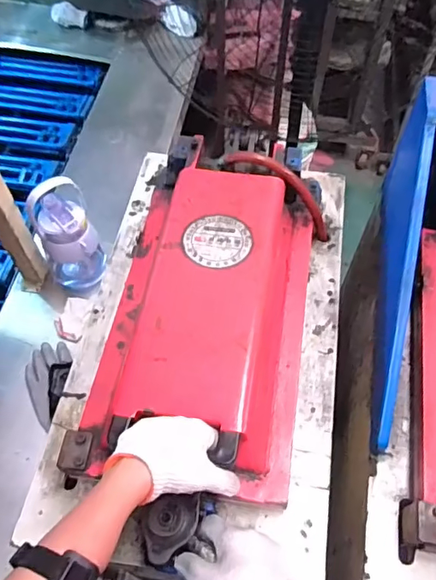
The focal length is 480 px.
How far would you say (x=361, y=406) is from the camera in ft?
2.453

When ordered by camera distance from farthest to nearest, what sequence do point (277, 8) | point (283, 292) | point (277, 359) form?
point (277, 8)
point (283, 292)
point (277, 359)

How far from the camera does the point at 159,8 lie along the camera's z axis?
4.965 ft

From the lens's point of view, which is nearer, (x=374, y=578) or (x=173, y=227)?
(x=374, y=578)

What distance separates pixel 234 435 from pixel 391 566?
27.5cm

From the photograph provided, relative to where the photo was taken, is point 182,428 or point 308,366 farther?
point 308,366

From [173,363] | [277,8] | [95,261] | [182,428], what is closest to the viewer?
[182,428]

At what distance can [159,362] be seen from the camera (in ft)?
1.896

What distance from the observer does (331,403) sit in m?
0.688

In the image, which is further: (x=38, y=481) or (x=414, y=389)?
(x=414, y=389)

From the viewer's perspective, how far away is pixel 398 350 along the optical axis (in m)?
0.647

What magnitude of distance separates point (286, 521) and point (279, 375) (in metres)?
0.191

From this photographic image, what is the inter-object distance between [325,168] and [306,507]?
189.8 centimetres

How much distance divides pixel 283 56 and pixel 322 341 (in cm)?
111.6

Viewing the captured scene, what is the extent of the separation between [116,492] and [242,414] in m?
0.173

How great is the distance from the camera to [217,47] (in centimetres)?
158.5

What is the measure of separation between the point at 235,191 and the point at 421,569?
57.5 cm

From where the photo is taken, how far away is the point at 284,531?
579 millimetres

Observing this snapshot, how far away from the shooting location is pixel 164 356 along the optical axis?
0.583 m

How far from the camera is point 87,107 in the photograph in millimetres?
1381

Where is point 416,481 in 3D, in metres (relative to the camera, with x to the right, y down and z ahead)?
(0.265, 0.256, 0.611)

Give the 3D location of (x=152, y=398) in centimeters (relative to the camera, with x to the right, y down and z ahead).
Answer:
(-7.6, 12.8, 55.4)

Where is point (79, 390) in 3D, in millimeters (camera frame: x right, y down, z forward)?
(-204, 151, 707)
